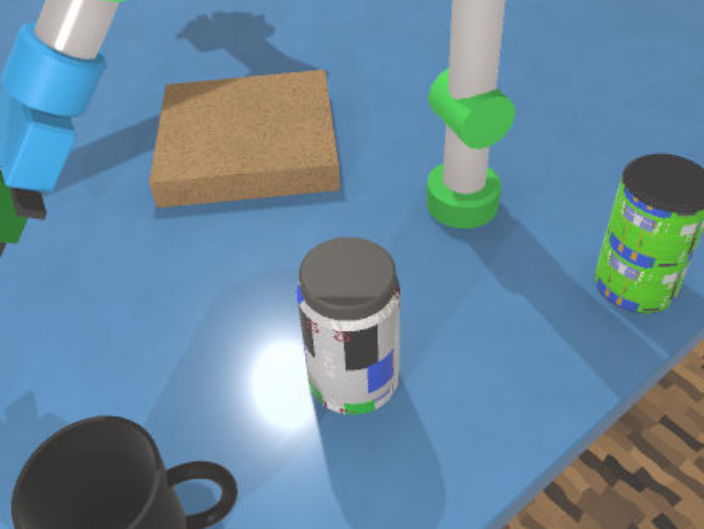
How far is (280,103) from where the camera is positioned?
2.521ft

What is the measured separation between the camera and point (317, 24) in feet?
3.134

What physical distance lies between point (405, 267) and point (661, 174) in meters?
0.225

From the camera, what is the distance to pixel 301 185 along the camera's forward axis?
711 mm

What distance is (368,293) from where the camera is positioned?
0.465 metres

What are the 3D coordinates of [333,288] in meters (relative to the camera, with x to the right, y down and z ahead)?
(-0.012, 0.014, 0.469)

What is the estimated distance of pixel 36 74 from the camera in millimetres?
419

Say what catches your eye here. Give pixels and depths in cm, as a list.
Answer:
- jar (351, 323): 47.1 cm
- mug (98, 504): 49.2 cm
- box (245, 140): 72.6 cm
- can (653, 232): 53.7 cm

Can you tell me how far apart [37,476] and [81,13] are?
0.275m

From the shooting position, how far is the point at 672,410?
1488mm

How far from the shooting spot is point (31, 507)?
42.1 centimetres

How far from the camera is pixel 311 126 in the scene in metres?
0.738

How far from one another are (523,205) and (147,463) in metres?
0.420

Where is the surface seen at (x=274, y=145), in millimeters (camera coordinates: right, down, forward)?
(-80, -123, 719)
